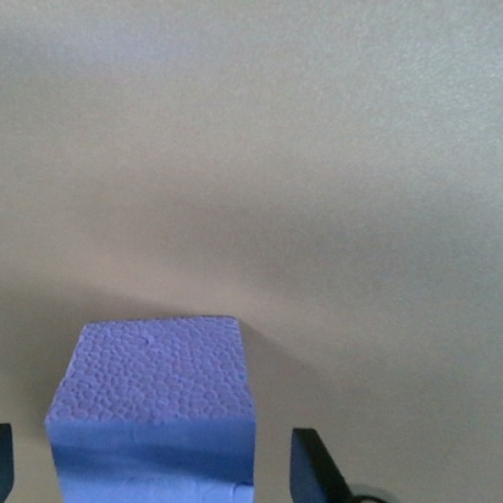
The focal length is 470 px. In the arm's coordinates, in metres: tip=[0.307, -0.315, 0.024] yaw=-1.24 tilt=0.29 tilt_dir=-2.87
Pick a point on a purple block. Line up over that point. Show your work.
Purple block: at (155, 432)
Where the gripper would land: (152, 451)
Gap right in the image ≈ 0.003 m
Gap up in the image ≈ 0.027 m
Image right, in the arm's axes = (cos(yaw), sin(yaw)) = (cos(-1.24), sin(-1.24)) = (0.325, -0.946)
Image up, in the arm's axes = (-sin(yaw), cos(yaw)) = (0.946, 0.325)
Move = gap right · image right + gap up · image up = 0.003 · (0.325, -0.946) + 0.027 · (0.946, 0.325) = (0.027, 0.006) m
New position = tip + move = (0.307, -0.315) + (0.027, 0.006) = (0.334, -0.309) m
Distance to move = √(0.027² + 0.006²) = 0.028 m
Already lined up (within 0.02 m)? 0.028 ≥ 0.02, so no
